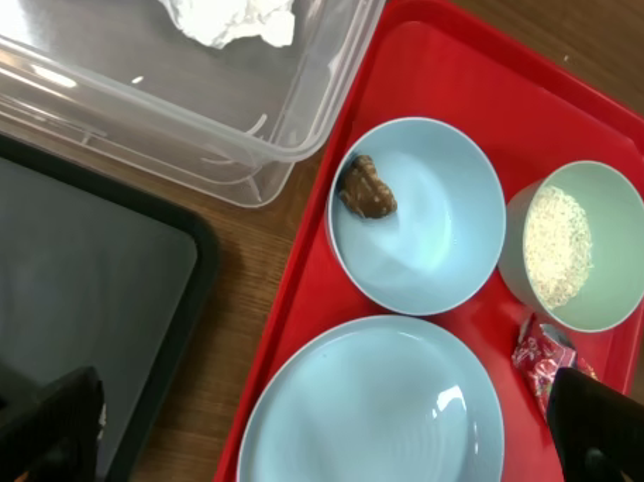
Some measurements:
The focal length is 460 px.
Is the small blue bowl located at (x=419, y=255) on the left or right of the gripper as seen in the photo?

Right

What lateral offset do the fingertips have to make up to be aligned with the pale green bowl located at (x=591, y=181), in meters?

0.195m right

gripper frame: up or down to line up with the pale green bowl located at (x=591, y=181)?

Down

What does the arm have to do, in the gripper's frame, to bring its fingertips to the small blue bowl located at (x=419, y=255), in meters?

0.063m right, 0.086m down, 0.211m forward

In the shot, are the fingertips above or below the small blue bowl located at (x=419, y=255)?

Below

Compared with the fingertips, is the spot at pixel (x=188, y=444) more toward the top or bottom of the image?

Bottom

